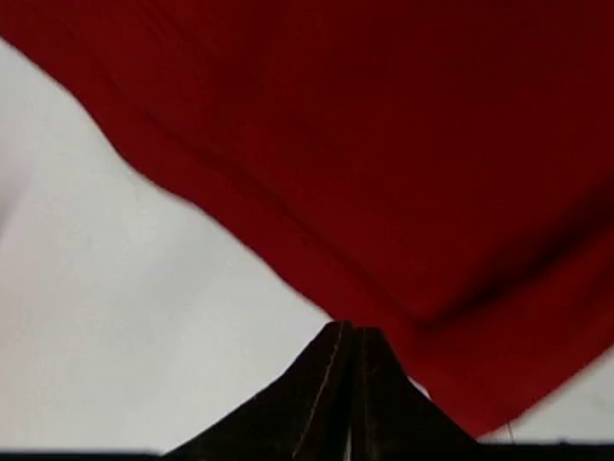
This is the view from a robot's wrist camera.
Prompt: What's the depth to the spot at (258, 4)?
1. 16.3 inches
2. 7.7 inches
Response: 2

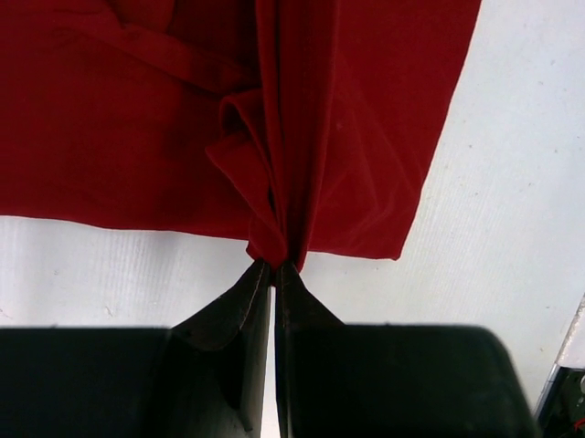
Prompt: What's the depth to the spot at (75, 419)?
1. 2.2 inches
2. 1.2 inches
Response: 2

